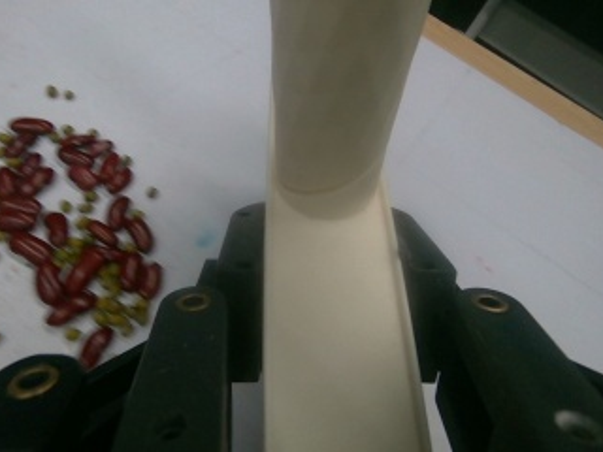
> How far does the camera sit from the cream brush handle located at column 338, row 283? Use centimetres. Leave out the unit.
8.2
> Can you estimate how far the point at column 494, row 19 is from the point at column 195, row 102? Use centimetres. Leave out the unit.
157.9
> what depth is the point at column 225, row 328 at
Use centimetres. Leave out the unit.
6.5
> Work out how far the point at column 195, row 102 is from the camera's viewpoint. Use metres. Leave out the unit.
0.213
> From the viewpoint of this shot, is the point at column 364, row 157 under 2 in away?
No.
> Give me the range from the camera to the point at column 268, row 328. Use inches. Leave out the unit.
3.0
